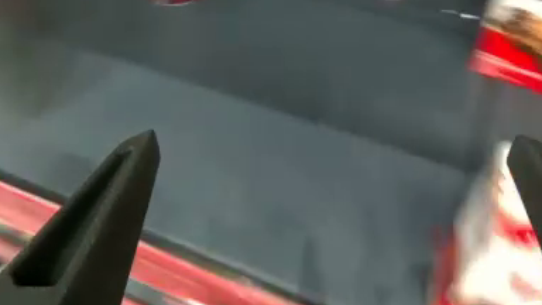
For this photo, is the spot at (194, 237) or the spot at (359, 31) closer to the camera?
the spot at (194, 237)
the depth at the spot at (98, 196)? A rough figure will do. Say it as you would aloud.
ten centimetres
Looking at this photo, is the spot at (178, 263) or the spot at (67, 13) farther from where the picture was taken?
the spot at (67, 13)
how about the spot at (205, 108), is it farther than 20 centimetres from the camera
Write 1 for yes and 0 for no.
1
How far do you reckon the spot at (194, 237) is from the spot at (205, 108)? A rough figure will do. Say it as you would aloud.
twelve centimetres
